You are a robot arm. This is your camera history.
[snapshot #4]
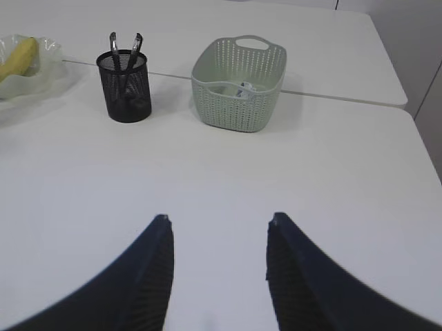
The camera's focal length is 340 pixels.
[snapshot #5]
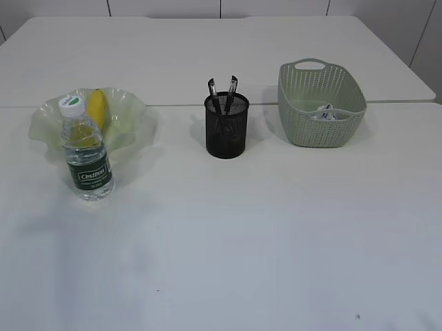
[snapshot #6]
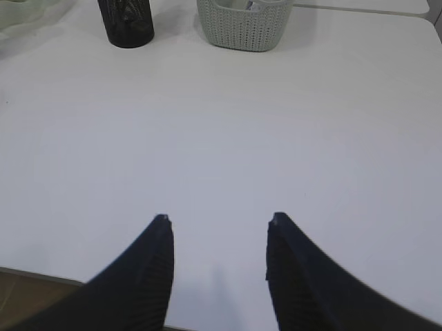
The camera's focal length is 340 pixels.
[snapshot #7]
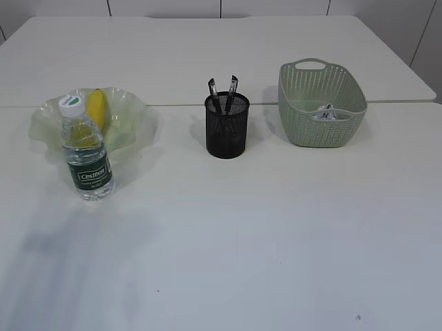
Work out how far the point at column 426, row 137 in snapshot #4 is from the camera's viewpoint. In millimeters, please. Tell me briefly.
Close to 1376 mm.
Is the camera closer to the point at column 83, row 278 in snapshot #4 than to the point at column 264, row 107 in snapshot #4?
Yes.
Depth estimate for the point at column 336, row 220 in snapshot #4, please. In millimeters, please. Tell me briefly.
Somewhere near 458 mm.
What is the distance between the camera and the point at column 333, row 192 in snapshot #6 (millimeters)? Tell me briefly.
Depth: 391 mm.
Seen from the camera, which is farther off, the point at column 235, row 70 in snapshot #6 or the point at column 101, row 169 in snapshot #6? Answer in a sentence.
The point at column 235, row 70 in snapshot #6 lies farther out.
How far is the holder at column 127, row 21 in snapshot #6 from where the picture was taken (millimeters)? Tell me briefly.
Roughly 551 mm from the viewpoint.
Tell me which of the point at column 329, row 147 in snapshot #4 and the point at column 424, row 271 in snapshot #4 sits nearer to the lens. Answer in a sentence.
Pretty sure it's the point at column 424, row 271 in snapshot #4.
